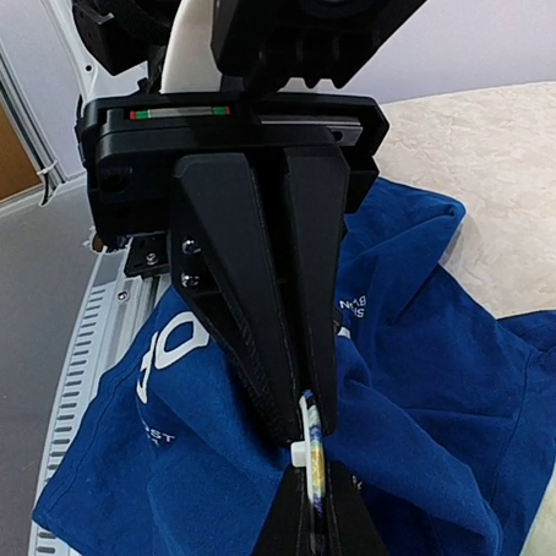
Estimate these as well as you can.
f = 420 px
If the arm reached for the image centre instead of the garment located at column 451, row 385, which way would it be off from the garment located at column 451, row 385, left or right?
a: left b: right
a
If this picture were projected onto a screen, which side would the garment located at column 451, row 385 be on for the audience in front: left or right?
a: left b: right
b
